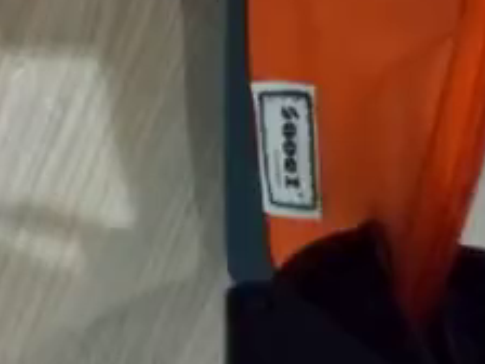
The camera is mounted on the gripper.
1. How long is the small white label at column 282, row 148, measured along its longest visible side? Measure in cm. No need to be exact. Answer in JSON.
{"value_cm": 3}
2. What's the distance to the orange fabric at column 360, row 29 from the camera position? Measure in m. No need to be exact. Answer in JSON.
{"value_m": 0.19}
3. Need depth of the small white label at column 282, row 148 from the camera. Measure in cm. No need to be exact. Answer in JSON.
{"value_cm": 21}
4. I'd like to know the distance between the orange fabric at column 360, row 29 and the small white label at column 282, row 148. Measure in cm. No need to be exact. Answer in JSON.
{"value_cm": 4}
